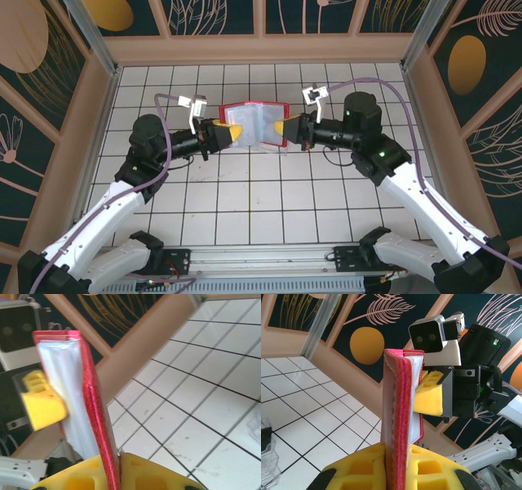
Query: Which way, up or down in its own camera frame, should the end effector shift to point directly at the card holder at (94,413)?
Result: Up.
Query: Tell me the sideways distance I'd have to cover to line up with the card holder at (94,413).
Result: 0.6cm to the left.
